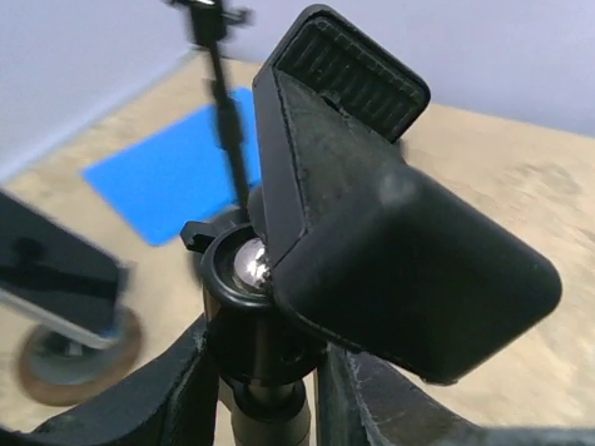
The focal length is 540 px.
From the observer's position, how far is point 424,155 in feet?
1.905

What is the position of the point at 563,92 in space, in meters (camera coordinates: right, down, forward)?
(0.315, -0.155, 0.631)

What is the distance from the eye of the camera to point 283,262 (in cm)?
6.9

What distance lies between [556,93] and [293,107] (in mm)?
635

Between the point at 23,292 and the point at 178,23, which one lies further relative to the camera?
the point at 178,23

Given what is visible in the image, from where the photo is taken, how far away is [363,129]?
11.5 cm

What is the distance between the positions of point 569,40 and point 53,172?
1.928 feet

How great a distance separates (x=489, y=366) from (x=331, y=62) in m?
0.330

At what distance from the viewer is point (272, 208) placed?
0.257 feet

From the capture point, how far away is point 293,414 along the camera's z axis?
0.138 meters

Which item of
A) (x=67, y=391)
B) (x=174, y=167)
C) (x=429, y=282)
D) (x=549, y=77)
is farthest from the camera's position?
(x=549, y=77)

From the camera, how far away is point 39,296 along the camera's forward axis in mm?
317

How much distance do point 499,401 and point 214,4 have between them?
31.6cm

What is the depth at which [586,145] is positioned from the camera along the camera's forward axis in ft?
1.927

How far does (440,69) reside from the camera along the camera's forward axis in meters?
0.693

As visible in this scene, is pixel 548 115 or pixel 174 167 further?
pixel 548 115

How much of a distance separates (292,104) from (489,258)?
5.0 cm

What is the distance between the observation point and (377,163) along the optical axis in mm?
101

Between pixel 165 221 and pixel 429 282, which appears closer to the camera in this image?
pixel 429 282

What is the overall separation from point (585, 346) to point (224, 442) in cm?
26.9

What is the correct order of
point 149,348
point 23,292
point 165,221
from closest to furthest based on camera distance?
point 23,292, point 149,348, point 165,221

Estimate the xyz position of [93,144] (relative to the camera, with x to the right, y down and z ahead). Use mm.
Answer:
(-235, -90, 624)

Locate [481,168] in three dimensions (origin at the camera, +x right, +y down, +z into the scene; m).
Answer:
(0.193, -0.057, 0.561)
